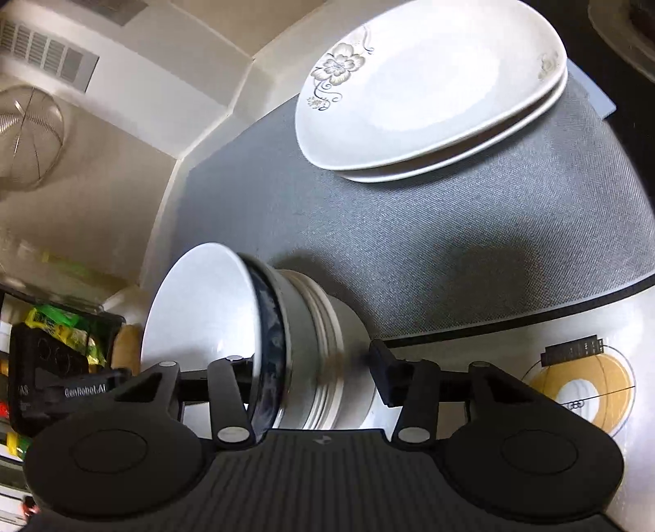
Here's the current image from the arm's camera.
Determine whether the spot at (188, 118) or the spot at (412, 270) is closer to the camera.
the spot at (412, 270)
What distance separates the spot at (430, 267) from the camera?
17.0 cm
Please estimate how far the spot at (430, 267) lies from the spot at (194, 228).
32.7 cm
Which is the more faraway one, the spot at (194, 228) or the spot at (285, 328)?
the spot at (194, 228)
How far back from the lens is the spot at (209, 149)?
41.2 cm
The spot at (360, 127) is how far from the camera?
21.1 cm
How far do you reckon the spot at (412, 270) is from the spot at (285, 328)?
9.6 cm
